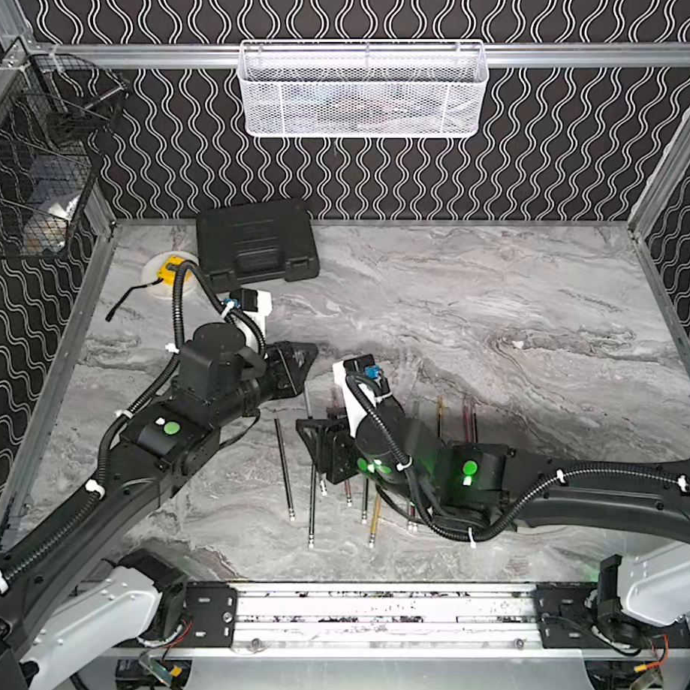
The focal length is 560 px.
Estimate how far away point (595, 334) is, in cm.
105.7
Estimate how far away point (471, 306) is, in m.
1.096
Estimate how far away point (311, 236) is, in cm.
114.6
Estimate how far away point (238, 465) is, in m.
0.897
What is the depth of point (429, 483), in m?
0.558
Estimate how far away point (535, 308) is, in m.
1.091
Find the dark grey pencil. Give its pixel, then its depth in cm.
(283, 463), 89.1 cm
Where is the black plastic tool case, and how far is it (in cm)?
(269, 240), 114.1 cm
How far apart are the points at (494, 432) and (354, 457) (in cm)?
45.9
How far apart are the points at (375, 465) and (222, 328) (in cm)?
22.1
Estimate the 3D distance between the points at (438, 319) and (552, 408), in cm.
25.3
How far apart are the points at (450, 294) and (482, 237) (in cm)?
17.5
